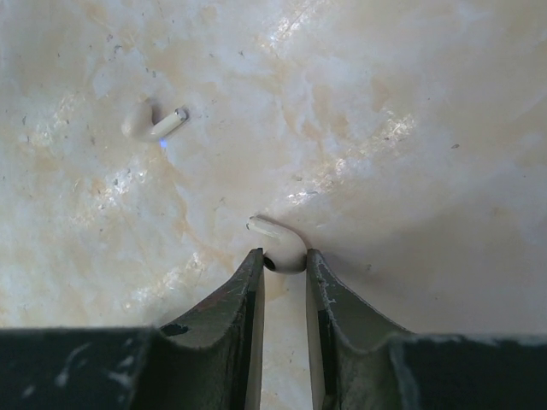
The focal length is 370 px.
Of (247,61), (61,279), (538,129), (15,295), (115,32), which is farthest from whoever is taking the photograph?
(15,295)

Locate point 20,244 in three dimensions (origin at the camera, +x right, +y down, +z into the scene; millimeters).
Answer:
(-167, 26, 253)

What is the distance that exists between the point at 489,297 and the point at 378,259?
0.131 ft

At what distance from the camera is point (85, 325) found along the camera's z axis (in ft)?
0.756

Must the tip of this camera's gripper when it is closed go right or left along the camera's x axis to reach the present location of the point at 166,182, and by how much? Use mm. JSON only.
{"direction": "left", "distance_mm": 58}

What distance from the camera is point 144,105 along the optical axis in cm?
17.6

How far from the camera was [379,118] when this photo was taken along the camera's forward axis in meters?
0.132

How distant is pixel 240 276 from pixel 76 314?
171 mm

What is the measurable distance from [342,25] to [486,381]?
0.132 m

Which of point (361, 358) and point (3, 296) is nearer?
point (361, 358)

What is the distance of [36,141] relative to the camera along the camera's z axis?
0.230 meters

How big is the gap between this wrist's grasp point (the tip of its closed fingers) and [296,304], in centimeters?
2.4

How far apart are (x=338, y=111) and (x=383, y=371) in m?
0.116

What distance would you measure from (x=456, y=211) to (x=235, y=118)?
96mm

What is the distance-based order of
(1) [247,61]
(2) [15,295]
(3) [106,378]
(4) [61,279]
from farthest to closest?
(2) [15,295] → (4) [61,279] → (1) [247,61] → (3) [106,378]

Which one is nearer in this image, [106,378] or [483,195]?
[106,378]

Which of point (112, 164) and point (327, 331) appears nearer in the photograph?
point (327, 331)

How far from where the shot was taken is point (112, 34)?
0.189 meters

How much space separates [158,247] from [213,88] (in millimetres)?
85

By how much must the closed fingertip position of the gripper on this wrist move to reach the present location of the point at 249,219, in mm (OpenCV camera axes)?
(-16, -15, 14)

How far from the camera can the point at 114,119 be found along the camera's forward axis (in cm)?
19.6

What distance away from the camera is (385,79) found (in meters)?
0.129

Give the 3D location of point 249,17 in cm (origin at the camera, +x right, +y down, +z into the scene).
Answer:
(-1.0, -7.7, 15.2)

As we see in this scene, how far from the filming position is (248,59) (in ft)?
0.506

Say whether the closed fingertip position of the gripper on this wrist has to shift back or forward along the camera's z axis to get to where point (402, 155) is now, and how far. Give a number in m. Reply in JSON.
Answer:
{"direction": "back", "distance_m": 0.019}

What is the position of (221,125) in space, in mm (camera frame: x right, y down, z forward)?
(-22, -35, 165)

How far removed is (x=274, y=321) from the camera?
16.5 centimetres
